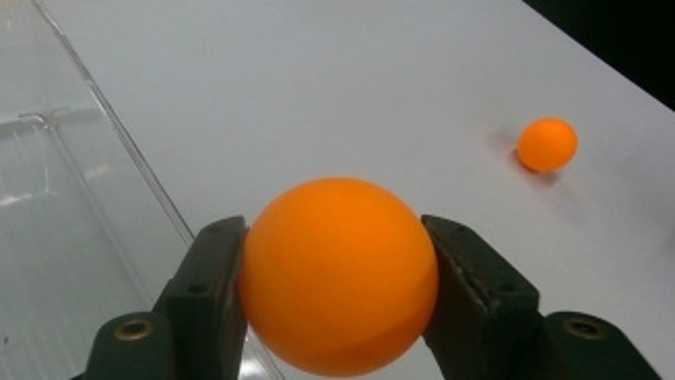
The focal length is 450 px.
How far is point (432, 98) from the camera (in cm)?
37.2
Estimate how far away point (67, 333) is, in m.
0.191
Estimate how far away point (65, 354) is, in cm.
18.6
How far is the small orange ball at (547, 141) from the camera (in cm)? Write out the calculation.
Actual span ≈ 3.8 cm
Endpoints: (547, 118), (547, 170)
Apparent span = 170 − 118 = 52 px
Distance from the camera = focal length × actual span ÷ apparent span = 450 × 3.8 ÷ 52 = 32.9 cm
